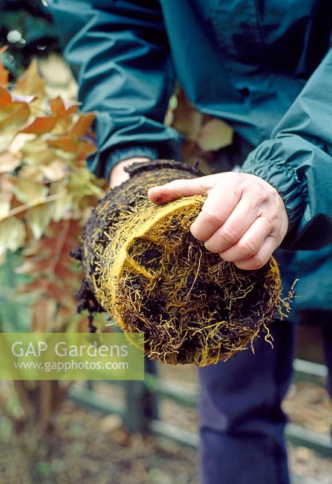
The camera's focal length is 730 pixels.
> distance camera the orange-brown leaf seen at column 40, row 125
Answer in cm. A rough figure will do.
93 cm
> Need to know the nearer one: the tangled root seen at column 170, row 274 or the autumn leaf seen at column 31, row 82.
the tangled root
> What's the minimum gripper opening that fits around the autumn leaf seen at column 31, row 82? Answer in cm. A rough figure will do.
4 cm
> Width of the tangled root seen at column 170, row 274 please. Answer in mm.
158 mm
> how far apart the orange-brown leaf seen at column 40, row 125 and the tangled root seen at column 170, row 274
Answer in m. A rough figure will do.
0.30 m
